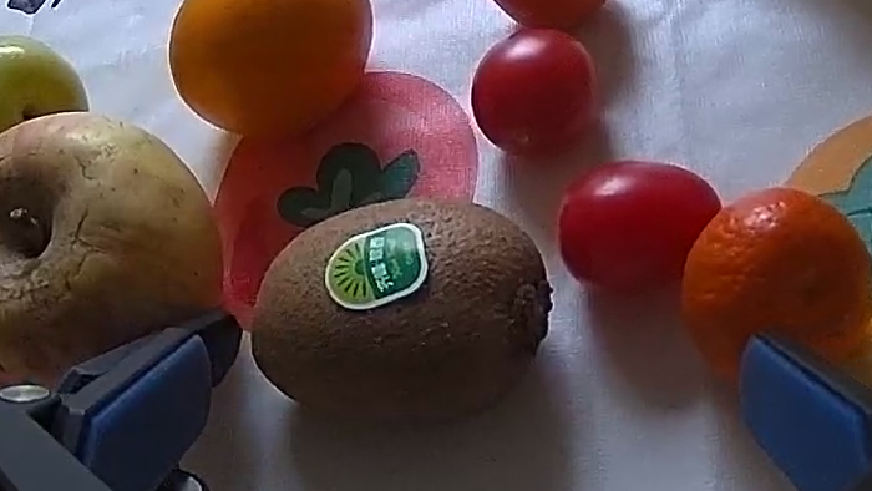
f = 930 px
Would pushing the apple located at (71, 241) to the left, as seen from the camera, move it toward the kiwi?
no
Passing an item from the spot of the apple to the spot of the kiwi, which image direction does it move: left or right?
right
